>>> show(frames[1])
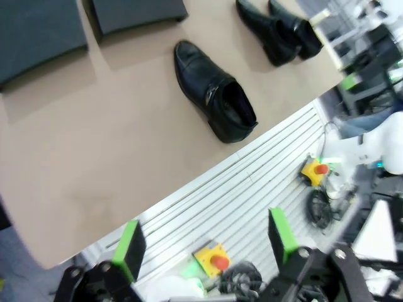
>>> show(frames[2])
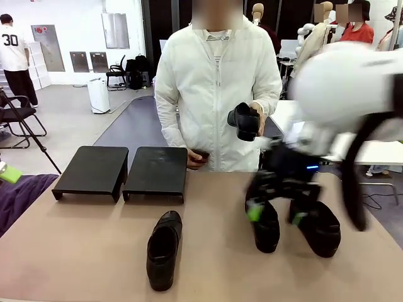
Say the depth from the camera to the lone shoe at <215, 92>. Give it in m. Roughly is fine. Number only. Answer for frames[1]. 0.45
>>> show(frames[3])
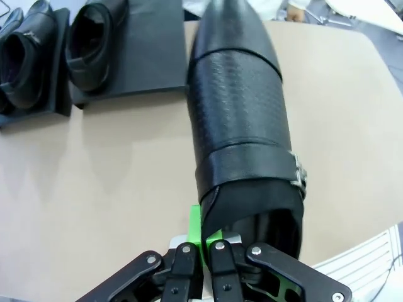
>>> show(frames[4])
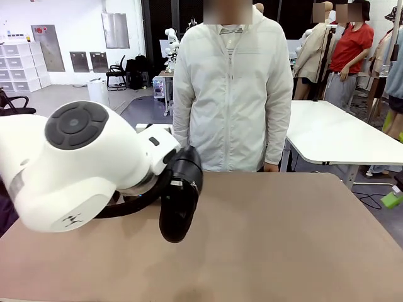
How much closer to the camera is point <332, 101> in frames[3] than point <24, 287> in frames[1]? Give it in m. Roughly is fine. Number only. 0.43
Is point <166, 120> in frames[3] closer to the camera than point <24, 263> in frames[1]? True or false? True.
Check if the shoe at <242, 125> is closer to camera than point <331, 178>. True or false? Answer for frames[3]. True.
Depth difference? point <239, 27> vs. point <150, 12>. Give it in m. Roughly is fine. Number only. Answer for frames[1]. 0.19
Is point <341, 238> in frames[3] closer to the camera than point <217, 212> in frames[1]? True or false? True.
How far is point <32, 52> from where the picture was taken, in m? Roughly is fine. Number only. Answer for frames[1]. 0.32
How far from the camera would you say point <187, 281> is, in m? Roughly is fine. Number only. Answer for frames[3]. 0.08
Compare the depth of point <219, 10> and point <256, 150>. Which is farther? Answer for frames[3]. point <219, 10>
